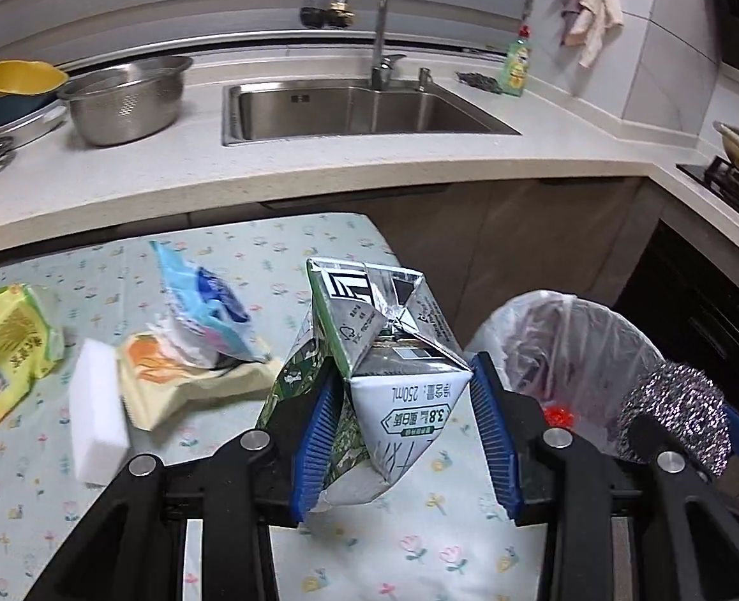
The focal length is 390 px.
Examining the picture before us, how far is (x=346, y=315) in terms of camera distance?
11.2 cm

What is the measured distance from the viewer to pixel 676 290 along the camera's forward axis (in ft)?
2.553

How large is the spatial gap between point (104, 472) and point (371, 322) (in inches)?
10.76

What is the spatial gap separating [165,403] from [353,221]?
35.9 cm

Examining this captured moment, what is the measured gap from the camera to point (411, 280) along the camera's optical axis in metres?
0.129

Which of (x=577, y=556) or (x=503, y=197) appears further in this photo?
(x=503, y=197)

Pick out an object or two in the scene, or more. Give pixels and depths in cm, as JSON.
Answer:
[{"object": "table", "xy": [403, 581], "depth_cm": 22.1}, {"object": "sponge", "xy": [96, 415], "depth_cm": 22.7}]

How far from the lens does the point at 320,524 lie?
0.250 m

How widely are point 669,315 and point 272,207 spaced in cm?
98.3

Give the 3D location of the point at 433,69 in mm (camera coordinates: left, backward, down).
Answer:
(-179, -1001, -674)

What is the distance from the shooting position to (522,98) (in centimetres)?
98.0

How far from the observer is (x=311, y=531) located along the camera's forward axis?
246mm

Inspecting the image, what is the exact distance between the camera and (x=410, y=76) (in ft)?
3.210

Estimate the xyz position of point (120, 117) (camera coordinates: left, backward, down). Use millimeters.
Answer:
(424, -505, -287)

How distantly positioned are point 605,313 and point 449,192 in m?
0.321

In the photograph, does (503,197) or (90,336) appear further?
(503,197)

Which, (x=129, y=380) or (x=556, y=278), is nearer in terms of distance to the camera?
(x=129, y=380)

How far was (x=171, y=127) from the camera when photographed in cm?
60.0
